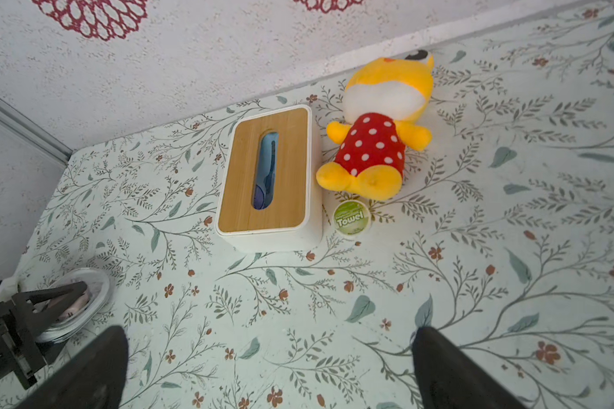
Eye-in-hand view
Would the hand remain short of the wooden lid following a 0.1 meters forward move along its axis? Yes.
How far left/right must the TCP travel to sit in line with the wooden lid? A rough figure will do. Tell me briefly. I'd say 0.01 meters left.
